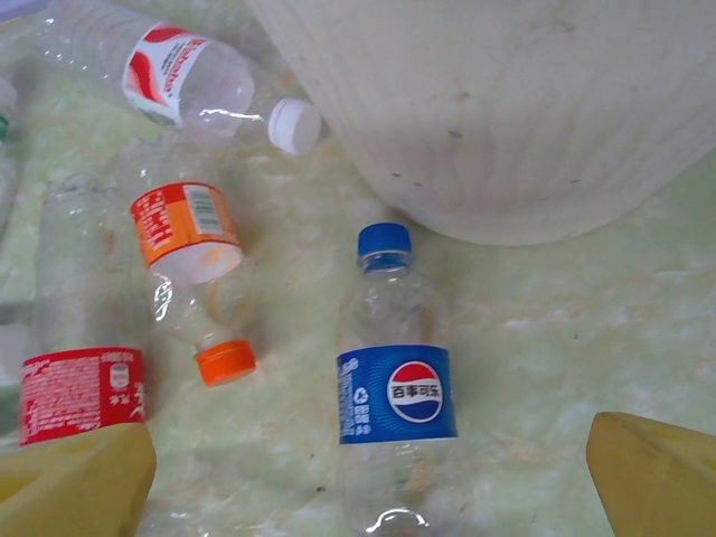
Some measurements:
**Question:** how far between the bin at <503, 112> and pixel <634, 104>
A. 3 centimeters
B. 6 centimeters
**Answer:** A. 3 centimeters

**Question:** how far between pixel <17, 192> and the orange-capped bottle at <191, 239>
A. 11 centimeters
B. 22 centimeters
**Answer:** B. 22 centimeters

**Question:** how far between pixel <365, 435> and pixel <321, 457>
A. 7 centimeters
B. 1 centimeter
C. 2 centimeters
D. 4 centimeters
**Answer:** A. 7 centimeters

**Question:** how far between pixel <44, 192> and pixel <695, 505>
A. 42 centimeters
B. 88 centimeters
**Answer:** A. 42 centimeters

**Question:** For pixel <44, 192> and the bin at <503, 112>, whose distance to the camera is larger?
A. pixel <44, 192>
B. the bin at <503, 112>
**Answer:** A. pixel <44, 192>

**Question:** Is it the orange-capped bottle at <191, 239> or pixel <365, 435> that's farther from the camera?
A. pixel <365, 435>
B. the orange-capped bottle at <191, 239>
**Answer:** B. the orange-capped bottle at <191, 239>

